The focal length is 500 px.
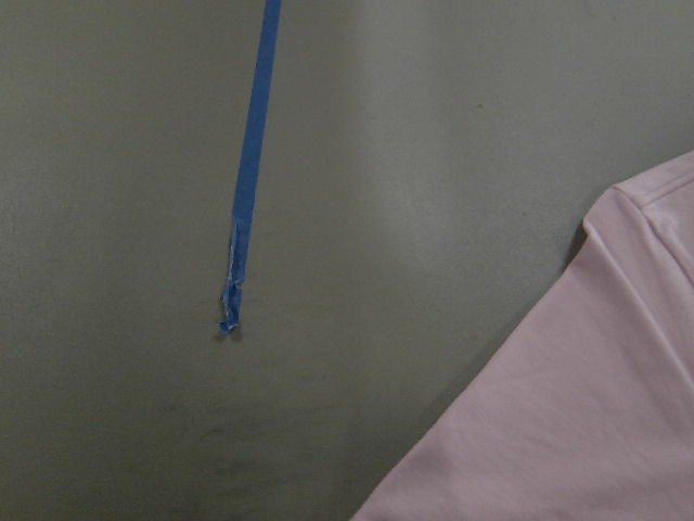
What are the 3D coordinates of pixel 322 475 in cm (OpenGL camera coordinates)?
(-0.9, -8.0, -18.9)

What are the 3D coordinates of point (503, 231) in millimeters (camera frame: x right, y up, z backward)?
(75, 15, -243)

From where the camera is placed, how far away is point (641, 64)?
0.988ft

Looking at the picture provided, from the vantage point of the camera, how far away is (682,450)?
198 mm

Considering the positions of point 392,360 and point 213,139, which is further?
point 213,139

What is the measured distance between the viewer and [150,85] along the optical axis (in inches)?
10.88

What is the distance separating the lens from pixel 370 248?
23.5 centimetres

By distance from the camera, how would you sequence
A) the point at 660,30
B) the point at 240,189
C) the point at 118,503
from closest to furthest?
the point at 118,503
the point at 240,189
the point at 660,30

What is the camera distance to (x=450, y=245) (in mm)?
238

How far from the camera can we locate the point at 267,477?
0.618ft

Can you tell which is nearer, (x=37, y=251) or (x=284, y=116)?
(x=37, y=251)

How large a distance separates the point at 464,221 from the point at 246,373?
4.87 inches

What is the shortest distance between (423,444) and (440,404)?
1.8cm

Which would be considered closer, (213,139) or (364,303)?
(364,303)

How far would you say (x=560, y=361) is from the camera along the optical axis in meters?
0.214

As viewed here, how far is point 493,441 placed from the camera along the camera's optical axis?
0.648 feet

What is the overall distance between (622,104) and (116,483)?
1.023 ft

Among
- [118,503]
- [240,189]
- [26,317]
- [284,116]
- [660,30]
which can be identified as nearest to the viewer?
[118,503]

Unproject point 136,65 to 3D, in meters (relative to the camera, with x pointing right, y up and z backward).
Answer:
(-0.119, 0.111, -0.283)

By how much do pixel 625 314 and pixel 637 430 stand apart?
0.167 feet

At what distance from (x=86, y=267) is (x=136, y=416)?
7.3 cm

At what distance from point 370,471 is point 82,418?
0.113m

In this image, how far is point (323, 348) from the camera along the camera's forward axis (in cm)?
21.2
